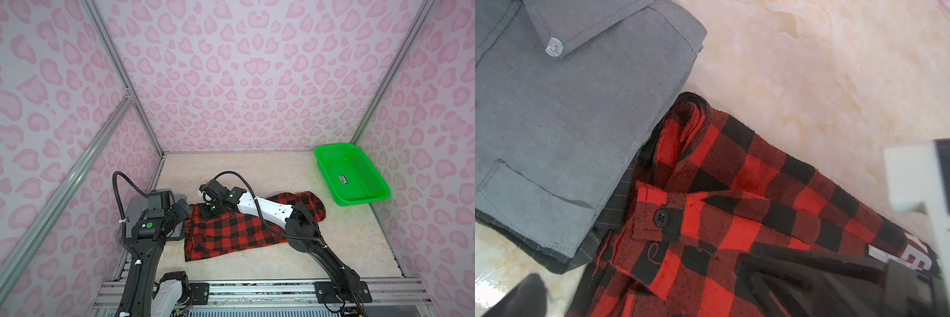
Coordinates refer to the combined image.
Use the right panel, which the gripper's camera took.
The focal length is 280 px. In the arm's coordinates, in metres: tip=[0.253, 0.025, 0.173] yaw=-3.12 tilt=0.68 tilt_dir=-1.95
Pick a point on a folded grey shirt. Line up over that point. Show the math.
Folded grey shirt: pixel (483, 56)
Going straight down, the gripper lands at: (624, 229)
Gap right in the picture ≈ -0.098 m
Gap up in the picture ≈ 0.112 m
Picture right, in the arm's axes = (cos(yaw), sin(yaw)) = (cos(-3.12), sin(-3.12)) = (-1.000, -0.022)
Picture up, in the arm's axes = (-sin(yaw), cos(yaw)) = (0.022, -1.000)
Move = gap right × picture right + gap up × picture up = -0.098 × (-1.000, -0.022) + 0.112 × (0.022, -1.000) = (0.100, -0.110) m
New position = tip + move = (0.253, 0.025) + (0.100, -0.110) = (0.353, -0.085) m
Length of the move = √(0.100² + (-0.110)²) = 0.149 m
Lined up already (within 0.02 m)? 0.149 ≥ 0.02, so no
